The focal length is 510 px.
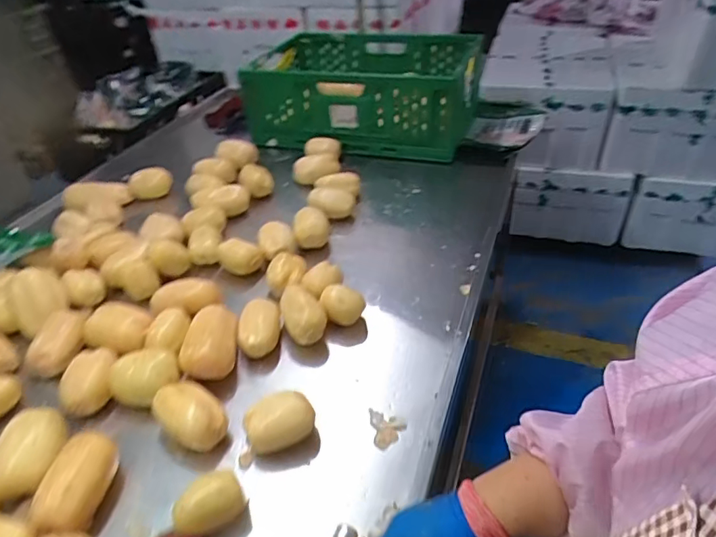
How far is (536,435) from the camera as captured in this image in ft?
1.450

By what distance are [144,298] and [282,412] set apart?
0.406 meters

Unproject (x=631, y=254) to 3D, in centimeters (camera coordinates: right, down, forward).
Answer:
(101.3, -5.0, 190.0)

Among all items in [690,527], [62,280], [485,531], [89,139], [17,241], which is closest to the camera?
[690,527]

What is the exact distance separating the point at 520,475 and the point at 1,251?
1051mm

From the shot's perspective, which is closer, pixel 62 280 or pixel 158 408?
pixel 158 408

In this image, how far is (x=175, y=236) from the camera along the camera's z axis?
1.028 meters

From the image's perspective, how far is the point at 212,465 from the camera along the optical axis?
2.227 ft

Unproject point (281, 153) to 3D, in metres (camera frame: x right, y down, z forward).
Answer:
(-0.207, -0.312, 1.374)

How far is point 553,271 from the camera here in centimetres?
193.7

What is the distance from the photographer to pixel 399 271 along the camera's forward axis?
1.014 metres

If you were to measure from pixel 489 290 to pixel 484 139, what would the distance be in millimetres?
702

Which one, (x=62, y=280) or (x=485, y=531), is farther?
(x=62, y=280)

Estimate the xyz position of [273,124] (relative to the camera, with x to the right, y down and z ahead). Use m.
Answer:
(-0.221, -0.376, 1.320)

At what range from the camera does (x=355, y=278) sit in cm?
99.8

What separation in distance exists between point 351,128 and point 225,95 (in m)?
0.571

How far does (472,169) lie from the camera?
1.268 m

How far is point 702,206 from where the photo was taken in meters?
1.702

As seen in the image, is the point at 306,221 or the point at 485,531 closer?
the point at 485,531

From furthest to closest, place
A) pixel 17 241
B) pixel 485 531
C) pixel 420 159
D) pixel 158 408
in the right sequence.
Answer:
1. pixel 420 159
2. pixel 17 241
3. pixel 158 408
4. pixel 485 531

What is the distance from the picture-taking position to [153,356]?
727 millimetres

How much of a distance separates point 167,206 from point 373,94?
21.76 inches

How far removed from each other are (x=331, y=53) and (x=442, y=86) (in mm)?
461
